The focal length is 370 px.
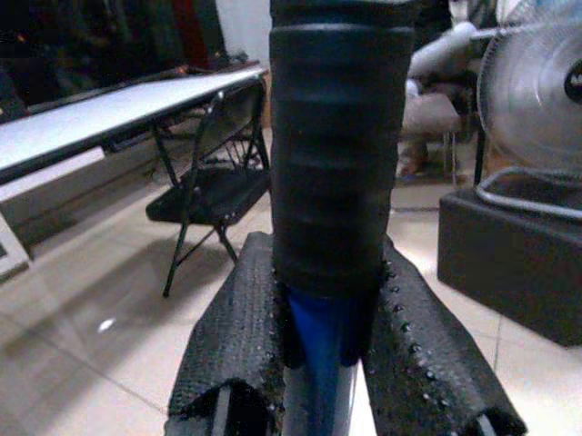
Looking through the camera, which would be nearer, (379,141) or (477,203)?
(379,141)

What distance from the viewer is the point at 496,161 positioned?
129.8 cm

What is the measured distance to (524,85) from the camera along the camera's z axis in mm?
801

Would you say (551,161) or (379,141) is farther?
(551,161)

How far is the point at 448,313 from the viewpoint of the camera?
0.066 m

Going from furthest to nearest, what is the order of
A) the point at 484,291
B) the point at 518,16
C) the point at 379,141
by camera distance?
the point at 484,291 > the point at 518,16 > the point at 379,141

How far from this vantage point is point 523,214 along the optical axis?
0.871m

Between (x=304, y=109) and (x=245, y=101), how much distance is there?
1046 mm

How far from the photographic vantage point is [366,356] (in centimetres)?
7.6

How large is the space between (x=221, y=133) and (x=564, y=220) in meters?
0.858

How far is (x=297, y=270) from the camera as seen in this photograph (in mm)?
68

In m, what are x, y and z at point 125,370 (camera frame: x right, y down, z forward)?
(-0.482, 0.449, 1.046)

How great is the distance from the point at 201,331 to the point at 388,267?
4.0 centimetres

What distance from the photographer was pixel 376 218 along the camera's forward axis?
65mm

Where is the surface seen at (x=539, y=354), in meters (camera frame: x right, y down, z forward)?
(0.590, 0.337, 0.874)

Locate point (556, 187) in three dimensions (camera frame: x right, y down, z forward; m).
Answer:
(0.663, -0.066, 0.921)

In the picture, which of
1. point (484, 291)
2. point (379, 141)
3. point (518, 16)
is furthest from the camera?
point (484, 291)

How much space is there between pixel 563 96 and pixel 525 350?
1.937ft

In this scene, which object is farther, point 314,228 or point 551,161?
point 551,161

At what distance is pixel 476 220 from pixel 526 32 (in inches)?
17.12

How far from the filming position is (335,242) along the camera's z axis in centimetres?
6.4

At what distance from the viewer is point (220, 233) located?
1026 millimetres

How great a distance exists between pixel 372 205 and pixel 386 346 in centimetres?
2.5
